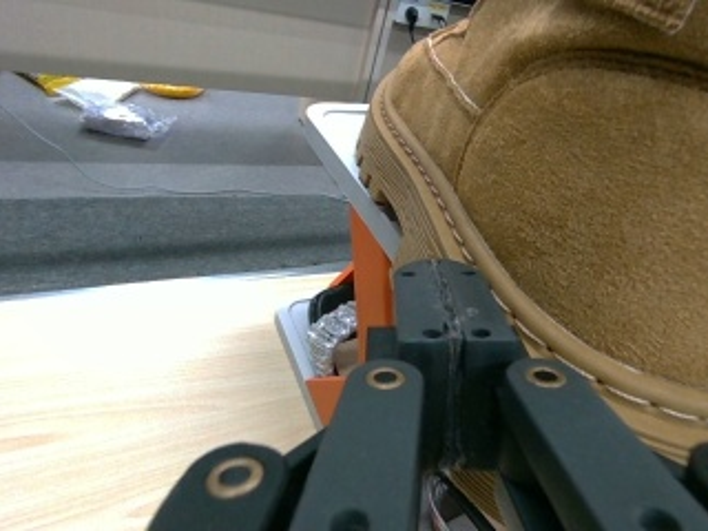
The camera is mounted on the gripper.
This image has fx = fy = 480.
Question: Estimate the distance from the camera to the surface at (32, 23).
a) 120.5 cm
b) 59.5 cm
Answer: a) 120.5 cm

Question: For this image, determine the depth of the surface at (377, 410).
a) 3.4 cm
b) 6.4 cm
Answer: b) 6.4 cm

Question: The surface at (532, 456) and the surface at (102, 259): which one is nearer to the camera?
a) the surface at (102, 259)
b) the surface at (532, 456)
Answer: b) the surface at (532, 456)

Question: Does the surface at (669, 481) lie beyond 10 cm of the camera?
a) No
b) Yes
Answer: a) No

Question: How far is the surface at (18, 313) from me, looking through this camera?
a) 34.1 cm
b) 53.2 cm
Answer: a) 34.1 cm

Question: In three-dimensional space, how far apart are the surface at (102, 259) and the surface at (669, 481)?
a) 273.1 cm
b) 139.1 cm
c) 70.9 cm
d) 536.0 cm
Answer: b) 139.1 cm

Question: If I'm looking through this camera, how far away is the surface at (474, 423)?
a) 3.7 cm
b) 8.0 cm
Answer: b) 8.0 cm

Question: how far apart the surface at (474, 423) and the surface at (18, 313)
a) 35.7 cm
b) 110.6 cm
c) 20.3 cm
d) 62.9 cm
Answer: a) 35.7 cm

